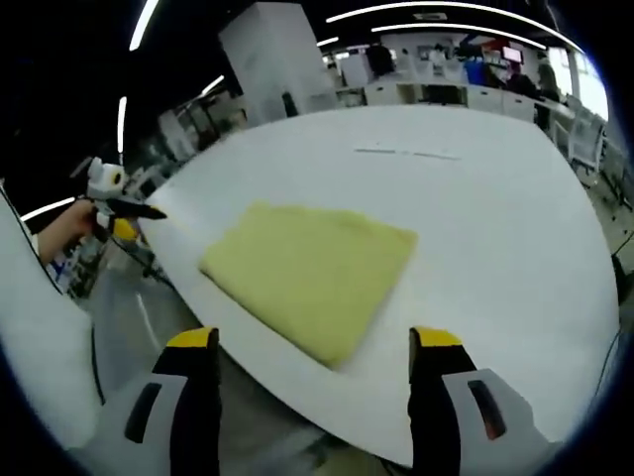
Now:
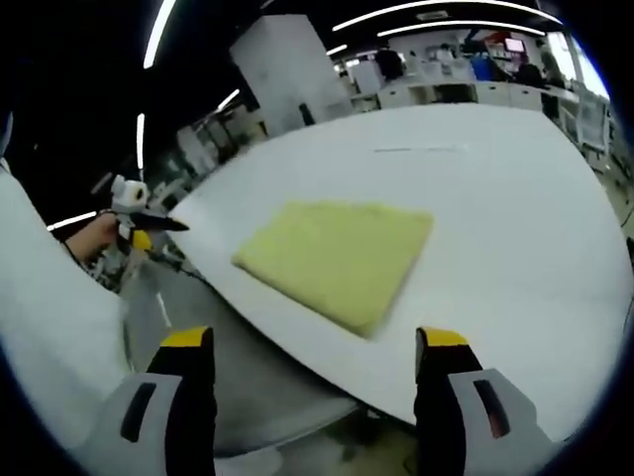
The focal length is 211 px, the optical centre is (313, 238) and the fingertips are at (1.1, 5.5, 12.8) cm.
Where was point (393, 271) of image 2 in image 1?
[369, 297]
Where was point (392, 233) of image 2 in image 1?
[370, 251]
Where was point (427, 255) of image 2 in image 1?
[408, 279]
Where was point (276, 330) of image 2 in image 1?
[241, 351]
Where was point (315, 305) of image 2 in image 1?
[281, 329]
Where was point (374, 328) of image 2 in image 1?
[346, 360]
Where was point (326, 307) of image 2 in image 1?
[293, 333]
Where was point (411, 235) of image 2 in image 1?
[391, 255]
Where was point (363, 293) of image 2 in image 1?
[334, 320]
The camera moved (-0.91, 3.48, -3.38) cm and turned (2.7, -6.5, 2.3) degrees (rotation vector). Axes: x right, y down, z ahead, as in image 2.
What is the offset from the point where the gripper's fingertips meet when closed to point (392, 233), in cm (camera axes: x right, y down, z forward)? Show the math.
In image 1: (370, 251)
Lens distortion: small
With the camera's turn undone = (370, 251) rotated by (-2.7, 6.5, -2.3) degrees = (398, 259)
Disparity in y = 259 - 233 = 26 px
Pixels from centre = 259 - 238 = 21 px
Depth = (focal length * move down - pixels from centre * move ahead) / disparity = (211 * 3.48 - 21 * (-3.38)) / 26 = (734.28 - (-70.98)) / 26 = 805.26 / 26 = 31.0 cm
Right of the camera ≈ 12.2 cm
Down from the camera ≈ -0.8 cm
Offset = (right, down, depth) - fingertips = (12.2, -0.8, 31.0) - (1.1, 5.5, 12.8) = (11.1, -6.3, 18.2) cm
Between the fingers? no
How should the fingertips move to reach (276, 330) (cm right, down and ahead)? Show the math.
In image 1: (241, 351)
Lens distortion: too large to triangulate
Depth by eye ≈ 27.8 cm
Right of the camera ≈ -5.3 cm
Down from the camera ≈ 13.2 cm
Offset = (right, down, depth) - fingertips = (-5.3, 13.2, 27.8) - (1.1, 5.5, 12.8) = (-6.4, 7.7, 15.0) cm
Between the fingers? no
